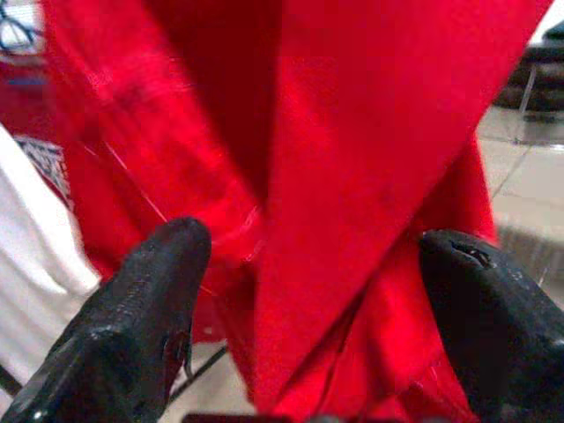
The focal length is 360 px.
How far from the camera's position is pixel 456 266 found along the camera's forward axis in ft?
0.267

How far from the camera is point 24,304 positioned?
23.66 inches

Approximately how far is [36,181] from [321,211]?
501 millimetres

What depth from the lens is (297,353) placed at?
10.5 centimetres

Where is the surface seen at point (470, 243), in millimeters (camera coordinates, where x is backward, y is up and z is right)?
(-84, -7, 45)

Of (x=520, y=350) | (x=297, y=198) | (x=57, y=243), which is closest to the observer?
(x=520, y=350)

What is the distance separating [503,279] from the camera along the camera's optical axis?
0.071m

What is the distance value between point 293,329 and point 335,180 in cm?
4.5

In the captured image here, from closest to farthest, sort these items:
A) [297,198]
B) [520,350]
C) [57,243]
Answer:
[520,350] → [297,198] → [57,243]

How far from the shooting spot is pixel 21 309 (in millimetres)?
608

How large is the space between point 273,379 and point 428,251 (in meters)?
0.059

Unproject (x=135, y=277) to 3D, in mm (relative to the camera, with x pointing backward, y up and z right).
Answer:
(-67, -12, -28)

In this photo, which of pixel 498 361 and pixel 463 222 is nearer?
pixel 498 361

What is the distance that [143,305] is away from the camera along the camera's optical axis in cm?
6.1

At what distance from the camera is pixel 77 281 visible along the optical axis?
0.520m

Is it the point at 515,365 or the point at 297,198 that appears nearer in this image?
the point at 515,365

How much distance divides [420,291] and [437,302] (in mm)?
20

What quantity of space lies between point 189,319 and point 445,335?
6.4 cm

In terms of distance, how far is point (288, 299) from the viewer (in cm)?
10.3

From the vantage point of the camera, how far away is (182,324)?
0.079m

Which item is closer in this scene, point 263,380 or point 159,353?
point 159,353

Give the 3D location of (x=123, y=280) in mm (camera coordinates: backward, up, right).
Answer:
(-67, -13, -30)
